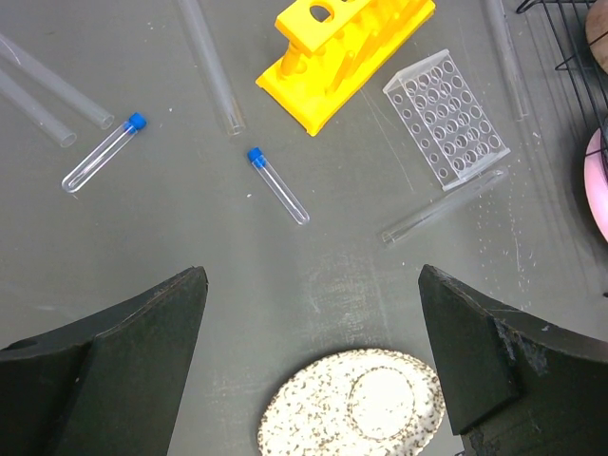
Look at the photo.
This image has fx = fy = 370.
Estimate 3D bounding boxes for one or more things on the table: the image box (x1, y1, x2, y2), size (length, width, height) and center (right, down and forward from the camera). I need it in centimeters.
clear plastic tube rack: [383, 49, 510, 191]; [13.3, 7.6, 3.4]; [15.5, -11.7, 40.3] cm

